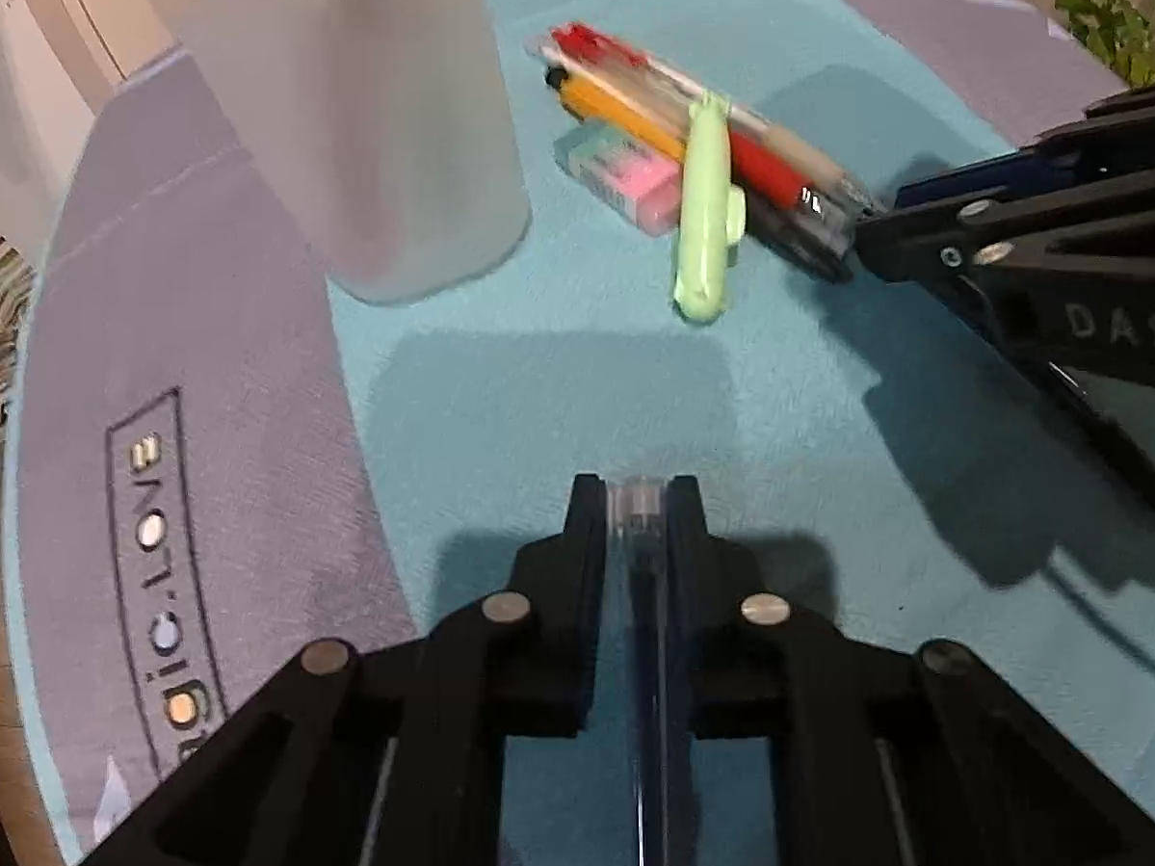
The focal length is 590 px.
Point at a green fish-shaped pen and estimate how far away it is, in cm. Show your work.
Position in the image: (712, 227)
Opposite edges: (681, 206), (744, 211)
Span in the image = √((744 − 681)² + (211 − 206)²) = 63 px
Actual span ≈ 1.7 cm
Depth = focal length × actual span ÷ span in the image = 590 × 1.7 ÷ 63 = 15.9 cm
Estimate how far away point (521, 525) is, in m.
0.13
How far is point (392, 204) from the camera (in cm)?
13.2
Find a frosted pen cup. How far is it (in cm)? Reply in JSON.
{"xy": [363, 96], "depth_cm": 10.4}
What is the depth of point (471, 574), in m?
0.13
